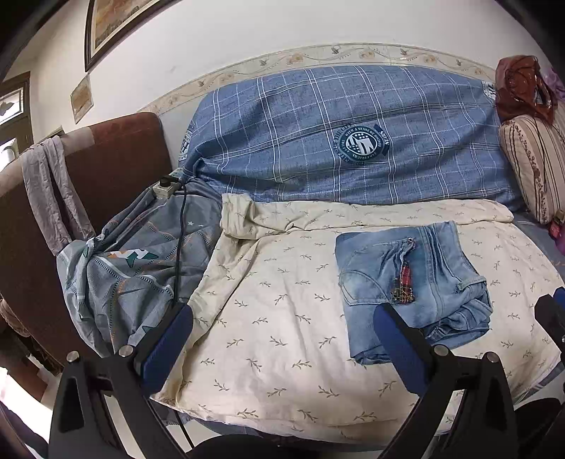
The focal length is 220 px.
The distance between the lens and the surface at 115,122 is 58.3 cm.
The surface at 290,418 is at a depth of 18.2 cm.
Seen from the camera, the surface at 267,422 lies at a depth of 18.4 cm.
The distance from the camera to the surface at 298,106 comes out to 52.3 cm.
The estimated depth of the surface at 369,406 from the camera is 17.5 cm.
